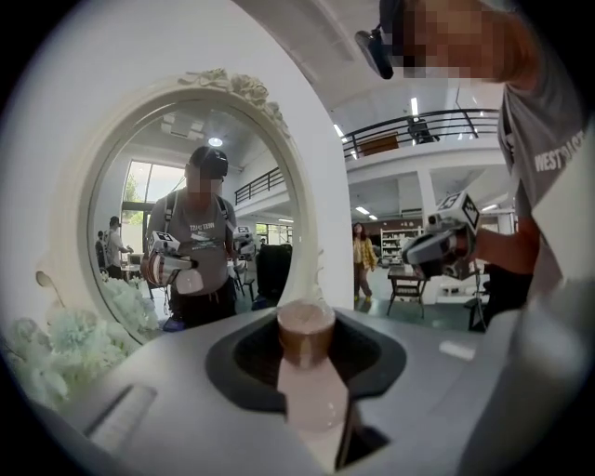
Ranking pixel (402, 139) and pixel (385, 313) by depth, the farther comes out as pixel (402, 139).
The scene depth at pixel (350, 178) is 292 cm.
The distance between the lens and pixel (256, 112) is 28 cm.
The distance from the camera to pixel (334, 201) is 70 cm.
For pixel (411, 147) versus pixel (388, 149), closer to the camera is pixel (411, 147).
